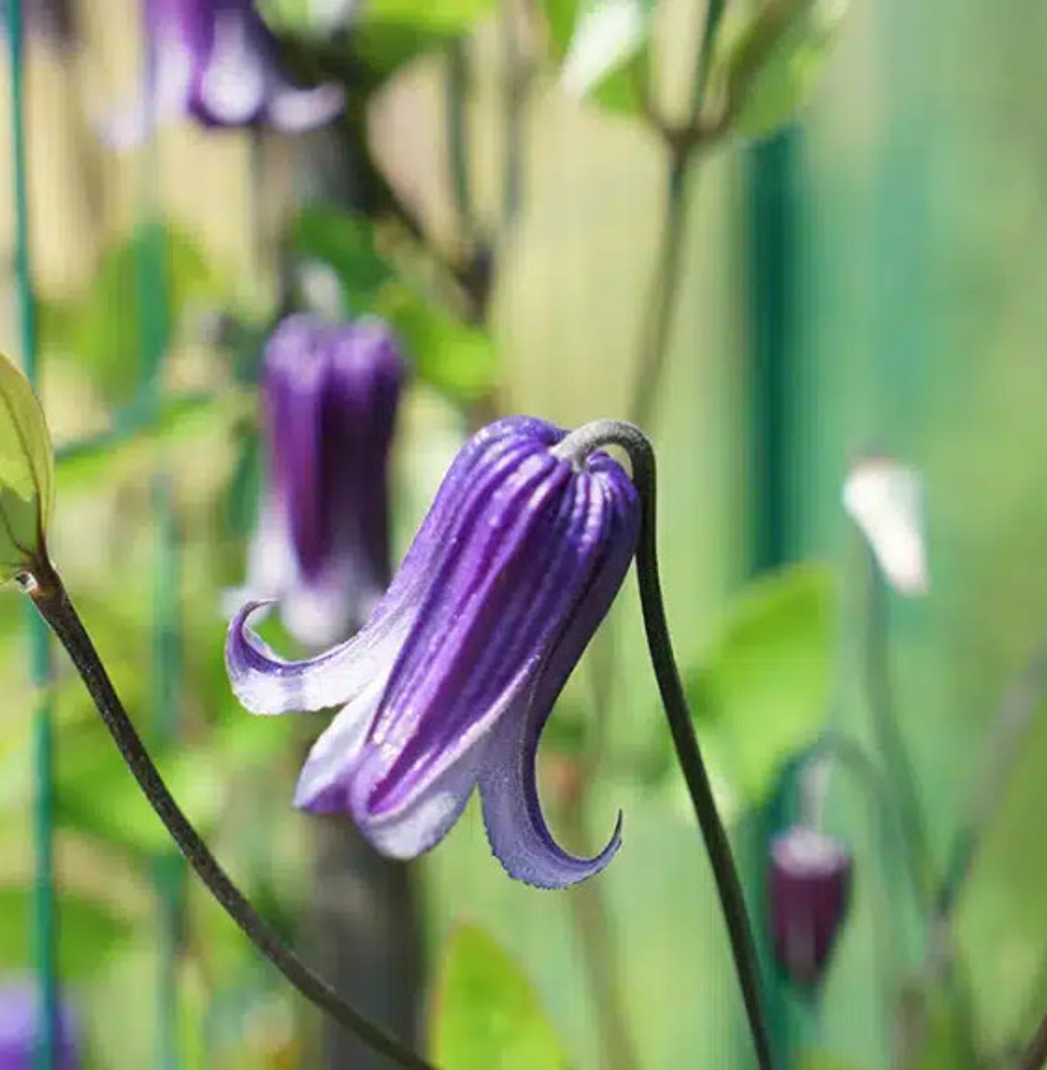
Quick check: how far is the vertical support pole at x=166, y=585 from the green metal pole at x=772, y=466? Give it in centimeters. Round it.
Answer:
I'd say 23 centimeters.
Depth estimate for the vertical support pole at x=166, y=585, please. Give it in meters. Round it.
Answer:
The camera is 0.42 meters from the vertical support pole at x=166, y=585.
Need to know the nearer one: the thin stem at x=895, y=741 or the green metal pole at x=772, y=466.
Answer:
Going with the thin stem.
